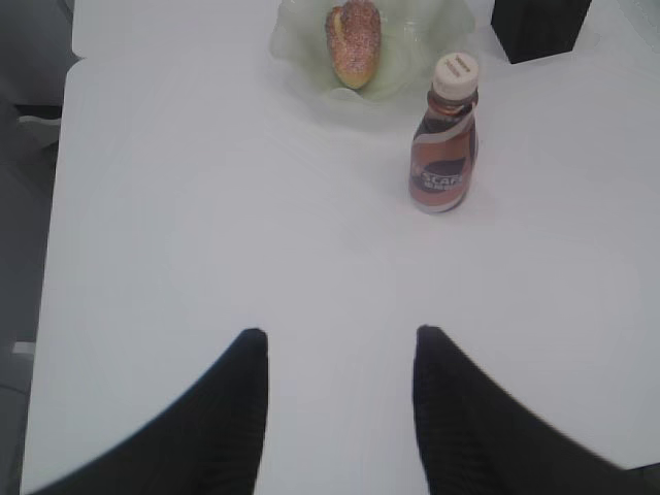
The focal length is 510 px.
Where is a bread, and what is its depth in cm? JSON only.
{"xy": [354, 23], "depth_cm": 53.8}
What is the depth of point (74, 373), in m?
0.452
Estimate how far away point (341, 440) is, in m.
0.401
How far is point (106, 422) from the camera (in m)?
0.429
